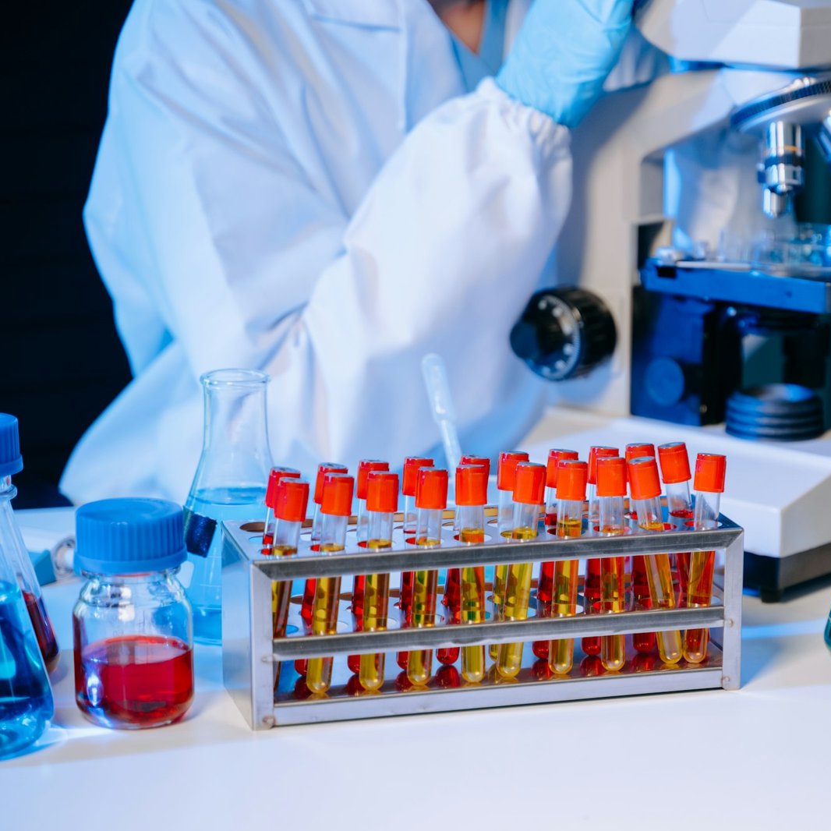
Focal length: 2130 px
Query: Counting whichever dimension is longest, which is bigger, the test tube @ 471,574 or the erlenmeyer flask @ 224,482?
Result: The erlenmeyer flask
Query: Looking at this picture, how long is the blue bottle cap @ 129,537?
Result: About 4.9 cm
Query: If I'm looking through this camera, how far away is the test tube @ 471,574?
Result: About 105.1 cm
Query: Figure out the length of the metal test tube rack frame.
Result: About 25.3 cm
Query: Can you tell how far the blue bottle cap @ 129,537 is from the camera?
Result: About 99.7 cm
